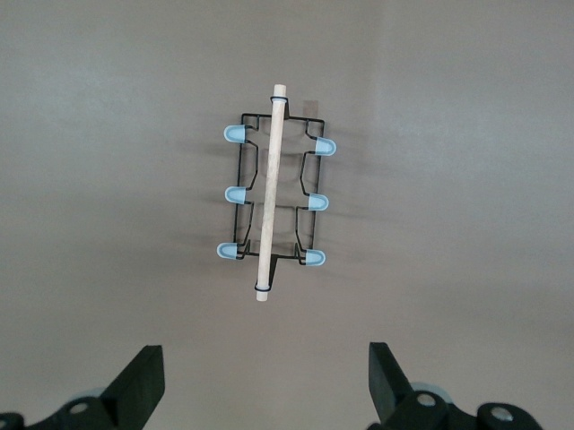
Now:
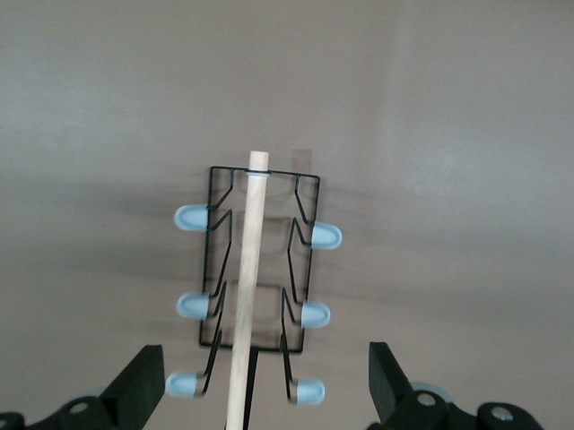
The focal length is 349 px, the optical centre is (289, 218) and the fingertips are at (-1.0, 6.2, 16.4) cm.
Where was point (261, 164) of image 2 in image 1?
[281, 93]
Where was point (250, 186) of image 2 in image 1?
[274, 106]
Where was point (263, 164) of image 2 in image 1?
[282, 93]
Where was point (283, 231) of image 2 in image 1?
[297, 164]
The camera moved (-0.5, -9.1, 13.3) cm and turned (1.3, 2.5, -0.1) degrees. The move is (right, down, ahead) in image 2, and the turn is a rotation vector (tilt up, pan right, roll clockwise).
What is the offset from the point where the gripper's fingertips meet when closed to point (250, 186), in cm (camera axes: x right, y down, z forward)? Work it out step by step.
Match in image 1: (274, 106)
Lens distortion: small
With the camera's turn undone = (274, 106) rotated by (-1.3, -2.5, 0.1) degrees = (259, 114)
Shift in y = 114 - 186 = -72 px
Pixels from centre = 114 - 218 = -104 px
Depth = (focal length * move down - pixels from centre * move ahead) / shift = (349 * (-9.1) - (-104) * 13.3) / (-72) = (-3175.9 - (-1383.2)) / (-72) = -1792.7 / (-72) = 24.9 cm
Right of the camera = (x - centre x) * depth / focal length = (250 - 289) * 24.9 / 349 = -2.8 cm
Down from the camera = (y - centre y) * depth / focal length = (186 - 218) * 24.9 / 349 = -2.3 cm
Offset = (right, down, depth) - fingertips = (-2.8, -2.3, 24.9) - (-1.0, 6.2, 16.4) = (-1.8, -8.5, 8.5) cm
Between the fingers? no
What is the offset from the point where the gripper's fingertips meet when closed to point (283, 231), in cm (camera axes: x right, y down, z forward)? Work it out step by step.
Match in image 1: (297, 164)
Lens distortion: small
With the camera's turn undone = (297, 164) rotated by (-1.3, -2.5, 0.1) degrees = (282, 172)
Shift in y = 172 - 231 = -59 px
Pixels from centre = 172 - 218 = -46 px
Depth = (focal length * move down - pixels from centre * move ahead) / shift = (349 * (-9.1) - (-46) * 13.3) / (-59) = (-3175.9 - (-611.8)) / (-59) = -2564.1 / (-59) = 43.5 cm
Right of the camera = (x - centre x) * depth / focal length = (283 - 289) * 43.5 / 349 = -0.7 cm
Down from the camera = (y - centre y) * depth / focal length = (231 - 218) * 43.5 / 349 = 1.6 cm
Offset = (right, down, depth) - fingertips = (-0.7, 1.6, 43.5) - (-1.0, 6.2, 16.4) = (0.3, -4.6, 27.1) cm
Between the fingers? no
